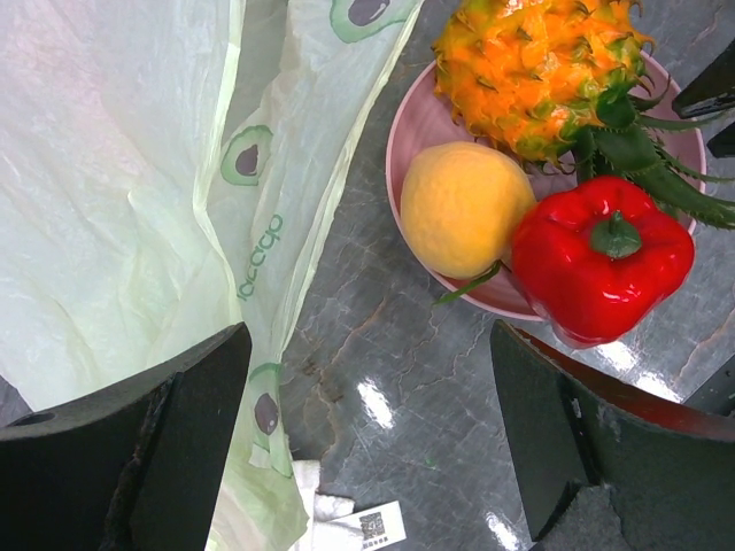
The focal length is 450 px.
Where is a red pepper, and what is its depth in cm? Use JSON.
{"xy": [598, 255], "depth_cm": 19.7}
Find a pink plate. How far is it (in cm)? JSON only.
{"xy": [422, 123], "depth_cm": 31.7}
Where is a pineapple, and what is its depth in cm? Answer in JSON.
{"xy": [536, 74], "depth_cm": 22.2}
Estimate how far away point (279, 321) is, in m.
0.235
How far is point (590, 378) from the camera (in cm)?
9.5
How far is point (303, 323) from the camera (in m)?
0.317
